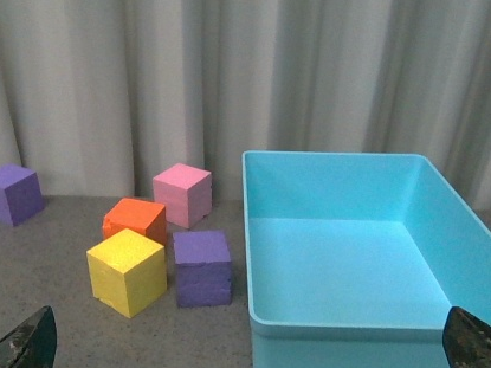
* **gripper advance to level with the yellow foam cube at (126, 264):** 31 centimetres
* **the yellow foam cube at (126, 264) offset left or right:** left by 9 centimetres
